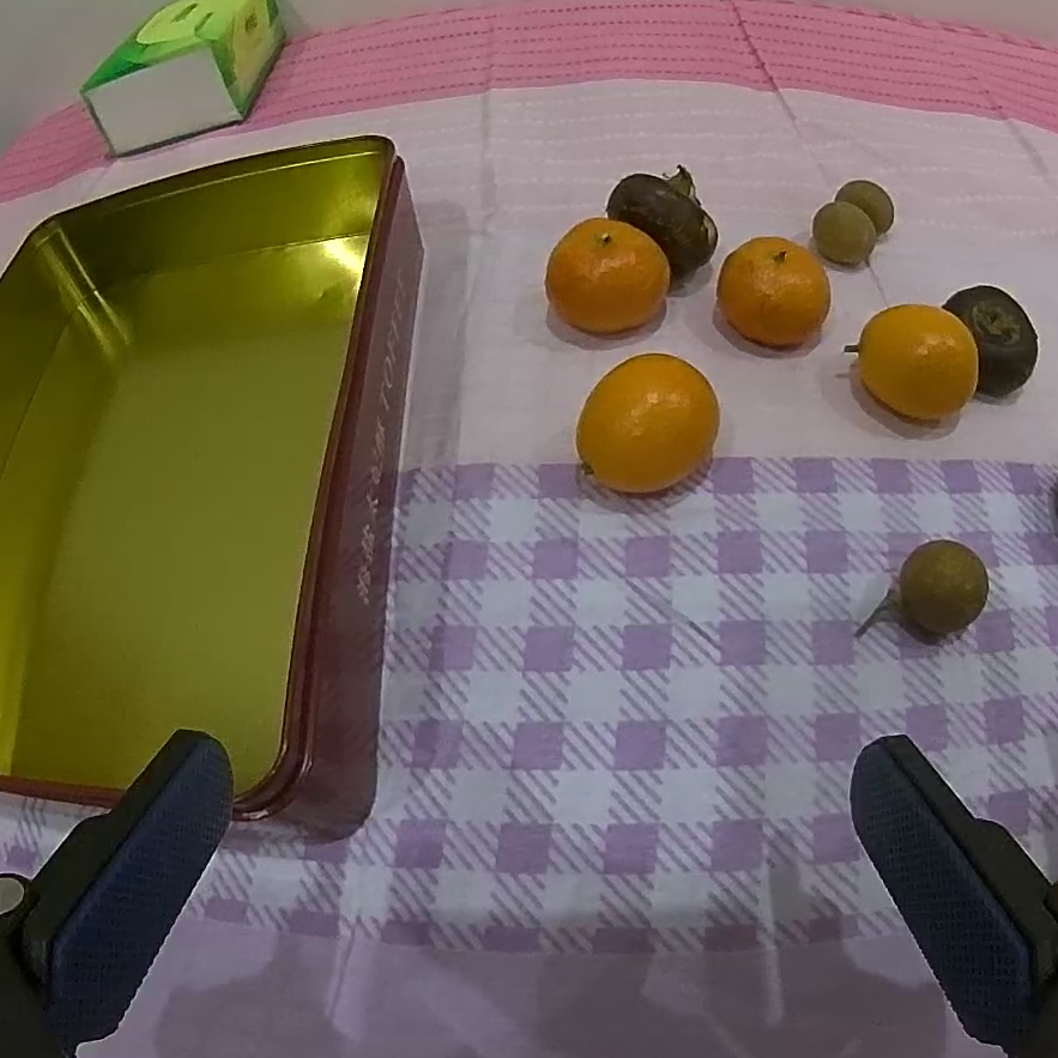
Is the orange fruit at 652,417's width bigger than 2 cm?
Yep

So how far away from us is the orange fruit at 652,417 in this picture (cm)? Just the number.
19.2

